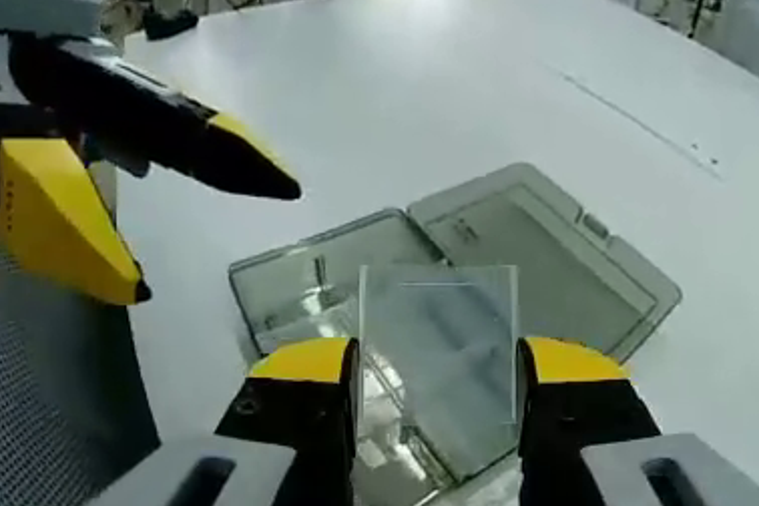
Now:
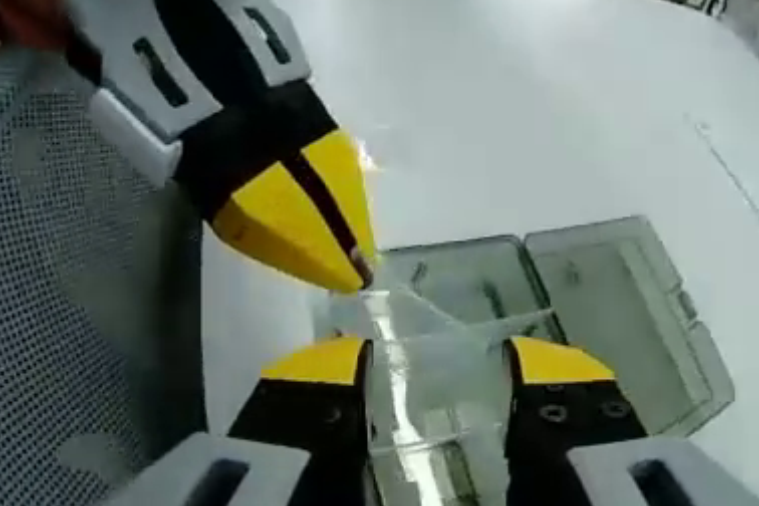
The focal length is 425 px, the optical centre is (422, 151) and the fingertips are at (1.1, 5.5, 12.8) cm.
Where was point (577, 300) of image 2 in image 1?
[477, 250]
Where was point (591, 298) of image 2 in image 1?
[491, 245]
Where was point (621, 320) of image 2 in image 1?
[530, 257]
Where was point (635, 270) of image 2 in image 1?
[532, 210]
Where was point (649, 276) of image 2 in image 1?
[549, 212]
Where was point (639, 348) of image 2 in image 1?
[563, 278]
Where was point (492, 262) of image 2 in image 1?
[382, 238]
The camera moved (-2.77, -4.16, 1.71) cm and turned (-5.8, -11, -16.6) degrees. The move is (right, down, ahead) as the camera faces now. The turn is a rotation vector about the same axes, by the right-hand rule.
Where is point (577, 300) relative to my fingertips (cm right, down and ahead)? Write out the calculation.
Match in image 1: (477, 250)
Lens distortion: too large to triangulate
Depth by eye ≈ 24.4 cm
Right of the camera ≈ 9.8 cm
Down from the camera ≈ 9.4 cm
Offset = (right, down, depth) - fingertips = (9.8, 9.4, 24.4) - (1.1, 5.5, 12.8) = (8.7, 3.9, 11.6) cm
Between the fingers? no
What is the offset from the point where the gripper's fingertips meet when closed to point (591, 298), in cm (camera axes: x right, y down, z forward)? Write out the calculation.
Match in image 1: (491, 245)
Lens distortion: too large to triangulate
Depth by eye ≈ 24.7 cm
Right of the camera ≈ 10.9 cm
Down from the camera ≈ 9.5 cm
Offset = (right, down, depth) - fingertips = (10.9, 9.5, 24.7) - (1.1, 5.5, 12.8) = (9.8, 4.0, 11.9) cm
Between the fingers? no
